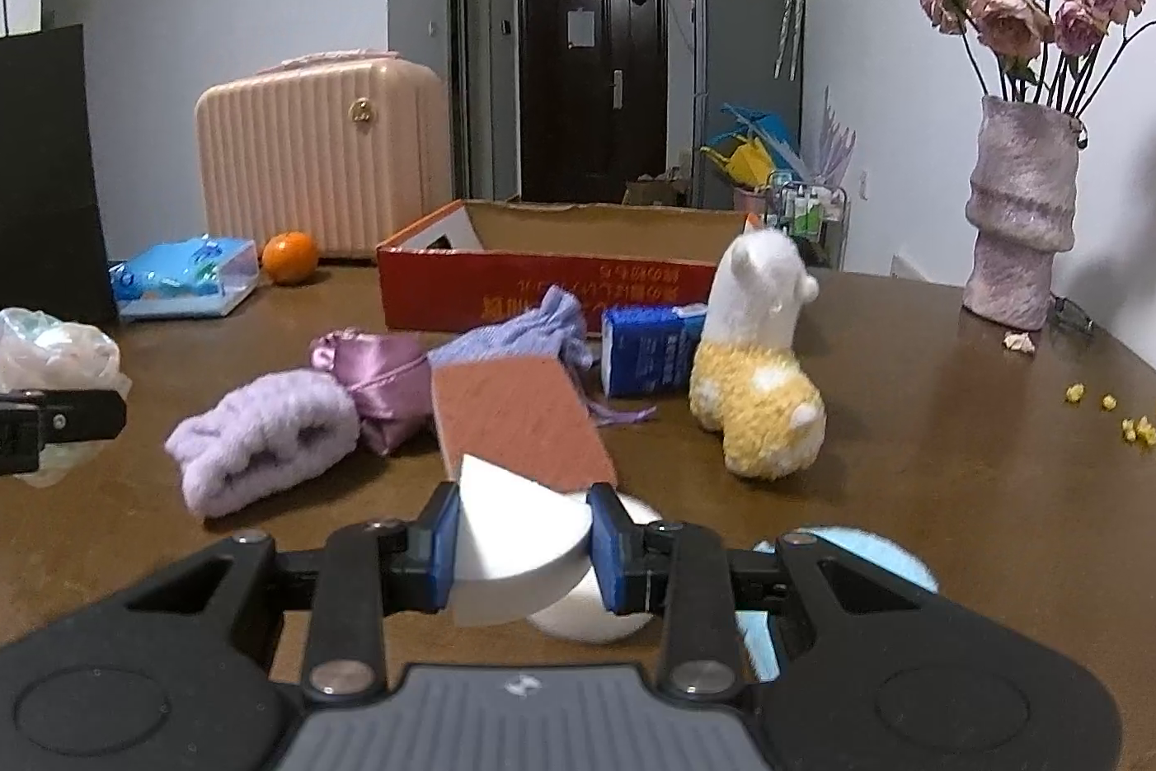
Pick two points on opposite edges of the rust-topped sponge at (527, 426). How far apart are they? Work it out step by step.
Real span ≈ 7.2 cm
Edges: (440, 439), (591, 417)
Span in pixels = √((591 − 440)² + (439 − 417)²) = 153 px
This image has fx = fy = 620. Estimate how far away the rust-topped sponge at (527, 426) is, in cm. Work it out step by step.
Depth = focal length × real span ÷ span in pixels = 620 × 7.2 ÷ 153 = 29.2 cm
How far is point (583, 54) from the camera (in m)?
4.46
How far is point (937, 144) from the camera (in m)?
1.11
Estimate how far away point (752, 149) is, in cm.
251.7
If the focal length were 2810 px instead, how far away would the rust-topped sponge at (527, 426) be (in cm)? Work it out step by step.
Depth = focal length × real span ÷ span in pixels = 2810 × 7.2 ÷ 153 = 132.2 cm
